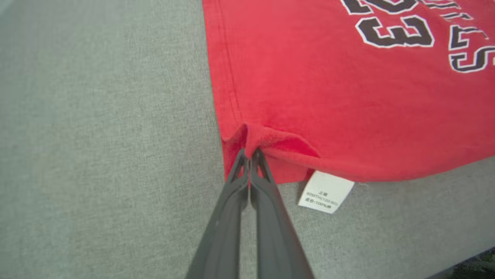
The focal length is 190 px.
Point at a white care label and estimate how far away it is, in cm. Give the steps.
Location: (325, 192)
Edge pixels: (304, 187), (345, 199)
Apparent span = √((345 − 304)² + (199 − 187)²) = 43 px
Physical span ≈ 3.0 cm
Depth = focal length × physical span ÷ apparent span = 190 × 3.0 ÷ 43 = 13.3 cm
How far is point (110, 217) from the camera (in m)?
0.12
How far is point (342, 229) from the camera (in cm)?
12.7
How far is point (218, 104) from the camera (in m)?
0.15
